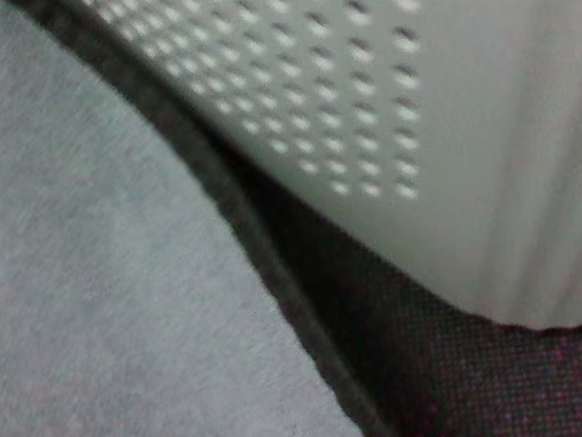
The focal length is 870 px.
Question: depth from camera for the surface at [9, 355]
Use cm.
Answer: 26.2 cm.

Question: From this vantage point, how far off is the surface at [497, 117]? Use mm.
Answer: The camera is 156 mm from the surface at [497, 117].

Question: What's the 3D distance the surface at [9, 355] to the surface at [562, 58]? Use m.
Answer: About 0.191 m.

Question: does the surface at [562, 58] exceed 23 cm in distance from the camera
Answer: No.

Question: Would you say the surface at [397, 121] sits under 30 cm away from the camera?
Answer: Yes.

